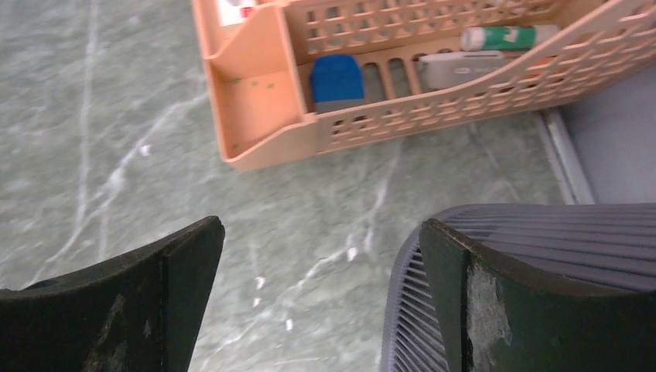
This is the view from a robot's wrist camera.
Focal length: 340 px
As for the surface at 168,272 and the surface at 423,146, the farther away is the surface at 423,146.
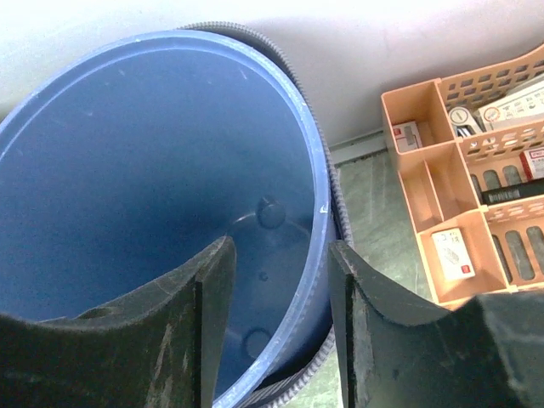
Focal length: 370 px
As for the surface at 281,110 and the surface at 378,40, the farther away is the surface at 378,40.
